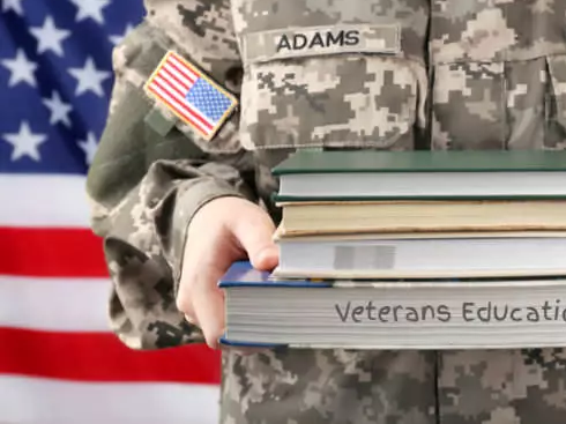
Let me know the depth of the name tape near column 322, row 41. (Unit: cm) Use a full sentence.

The depth of the name tape near column 322, row 41 is 98.7 cm.

Okay, how far behind the green book near column 455, row 177 does the uniform pocket near column 330, row 90 sit? (Unit: cm) Use a full sentence.

The uniform pocket near column 330, row 90 sits deeper in the scene than the green book near column 455, row 177, by 22.8 cm.

Can you tell how far the thick book near column 457, row 311 is from the camera? (Unit: cm) Use a full sentence.

Seen from the camera, the thick book near column 457, row 311 lies at a depth of 77.4 cm.

I want the depth gap: how far behind the surface at column 393, row 227 is the surface at column 387, row 45? (Unit: cm) Use a full sentence.

How much farther the surface at column 387, row 45 is than the surface at column 393, row 227 from the camera: 22.8 cm.

Find the distance between the surface at column 526, row 193 and the camera. (Unit: cm) Use a full sentence.

From where the picture was taken, the surface at column 526, row 193 is about 76.3 cm away.

